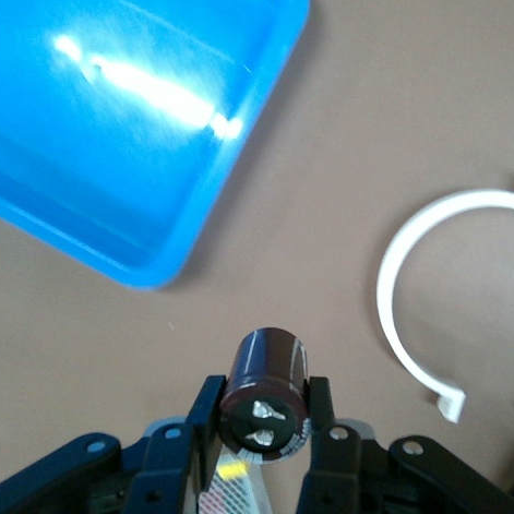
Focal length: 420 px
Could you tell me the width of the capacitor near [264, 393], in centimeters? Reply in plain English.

The capacitor near [264, 393] measures 2.7 cm across.

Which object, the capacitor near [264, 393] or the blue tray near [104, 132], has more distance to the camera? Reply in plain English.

When the capacitor near [264, 393] and the blue tray near [104, 132] are compared by camera distance, the farther is the blue tray.

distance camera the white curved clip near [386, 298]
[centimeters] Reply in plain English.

The white curved clip near [386, 298] appears at a camera distance of 32.3 cm.

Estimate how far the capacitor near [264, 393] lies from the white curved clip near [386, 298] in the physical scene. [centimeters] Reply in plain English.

A string stretched from the white curved clip near [386, 298] to the capacitor near [264, 393] would measure 20.7 cm.

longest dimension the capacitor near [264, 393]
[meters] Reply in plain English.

From one end to the other, the capacitor near [264, 393] is roughly 0.048 m.

